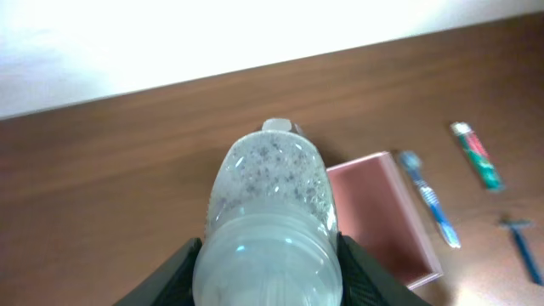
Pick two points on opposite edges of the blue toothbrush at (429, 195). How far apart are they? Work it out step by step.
Actual span ≈ 19.7 cm
Edge pixels: (404, 151), (459, 247)
Apparent span = √((459 − 404)² + (247 − 151)²) = 111 px
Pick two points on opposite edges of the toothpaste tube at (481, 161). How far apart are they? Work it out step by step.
Actual span ≈ 15.1 cm
Edge pixels: (458, 122), (498, 190)
Apparent span = √((498 − 458)² + (190 − 122)²) = 79 px
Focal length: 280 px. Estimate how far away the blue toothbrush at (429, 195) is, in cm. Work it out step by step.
Distance from the camera = focal length × actual span / apparent span = 280 × 19.7 / 111 = 49.7 cm
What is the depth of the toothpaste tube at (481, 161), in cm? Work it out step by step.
Distance from the camera = focal length × actual span / apparent span = 280 × 15.1 / 79 = 53.5 cm
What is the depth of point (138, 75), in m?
0.484
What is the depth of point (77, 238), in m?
0.433
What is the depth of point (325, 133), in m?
0.538
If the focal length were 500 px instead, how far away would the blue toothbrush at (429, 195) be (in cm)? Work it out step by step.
Distance from the camera = focal length × actual span / apparent span = 500 × 19.7 / 111 = 88.7 cm
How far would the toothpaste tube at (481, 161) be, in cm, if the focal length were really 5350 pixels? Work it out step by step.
Distance from the camera = focal length × actual span / apparent span = 5350 × 15.1 / 79 = 1022.6 cm
